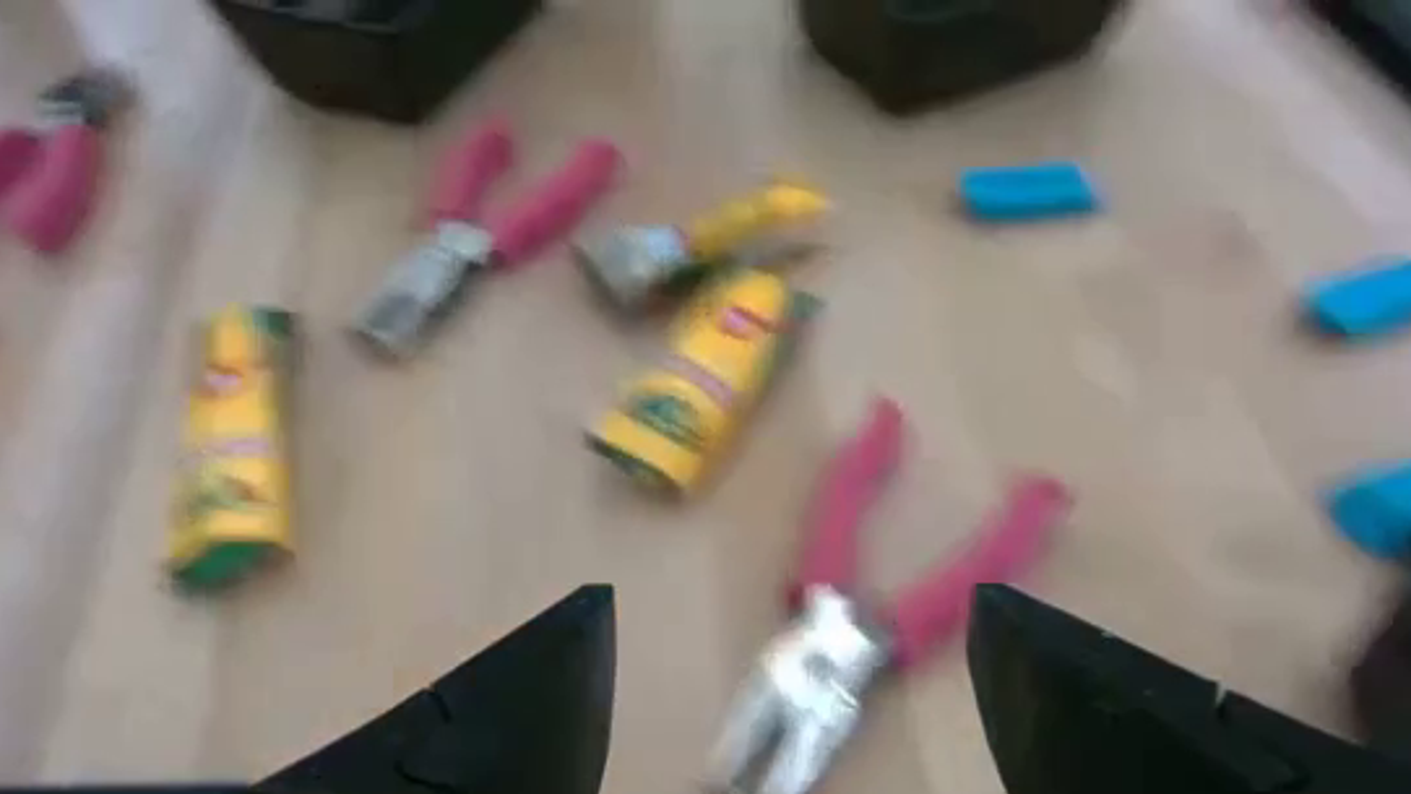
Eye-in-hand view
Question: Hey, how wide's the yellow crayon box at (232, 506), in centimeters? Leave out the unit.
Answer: 3.2

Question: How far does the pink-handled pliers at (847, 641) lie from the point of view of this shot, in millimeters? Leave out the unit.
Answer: 226

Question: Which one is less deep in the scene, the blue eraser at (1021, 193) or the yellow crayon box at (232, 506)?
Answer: yellow crayon box

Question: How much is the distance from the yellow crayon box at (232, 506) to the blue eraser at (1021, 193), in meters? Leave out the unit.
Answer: 0.305

